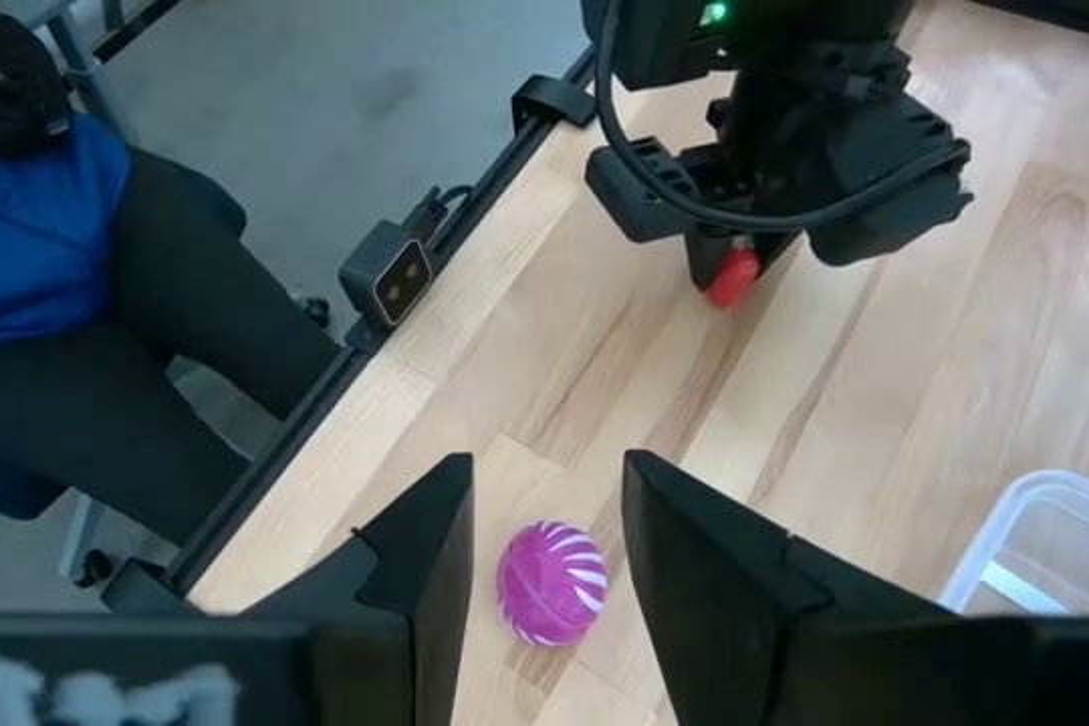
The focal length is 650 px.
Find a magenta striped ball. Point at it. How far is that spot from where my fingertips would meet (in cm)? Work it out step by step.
Where the fingertips would meet: pixel (543, 476), depth ≈ 10.9 cm
Magenta striped ball: pixel (553, 577), depth ≈ 28.9 cm
Ahead = object depth − fingertip depth = 28.9 − 10.9 = 18.0 cm
Right of the fingertips ≈ 2.2 cm
Down from the fingertips ≈ 7.6 cm
Total distance = √(ahead² + right² + down²) = √(18.0² + 2.2² + 7.6²) = 19.7 cm
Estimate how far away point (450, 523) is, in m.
0.08
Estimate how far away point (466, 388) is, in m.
0.38
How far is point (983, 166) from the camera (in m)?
0.41
